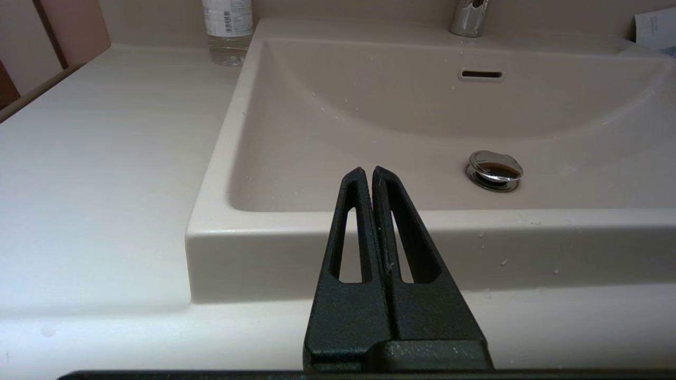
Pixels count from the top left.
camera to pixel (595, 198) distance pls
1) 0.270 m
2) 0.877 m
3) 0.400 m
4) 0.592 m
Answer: 3
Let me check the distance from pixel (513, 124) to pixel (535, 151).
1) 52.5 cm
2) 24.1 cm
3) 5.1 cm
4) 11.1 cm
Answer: 3
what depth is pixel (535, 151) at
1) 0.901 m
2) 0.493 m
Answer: 2
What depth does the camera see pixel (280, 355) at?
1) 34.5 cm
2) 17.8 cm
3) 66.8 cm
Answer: 2
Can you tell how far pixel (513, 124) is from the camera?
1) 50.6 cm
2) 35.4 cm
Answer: 1
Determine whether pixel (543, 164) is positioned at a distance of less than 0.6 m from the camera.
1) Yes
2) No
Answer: 1
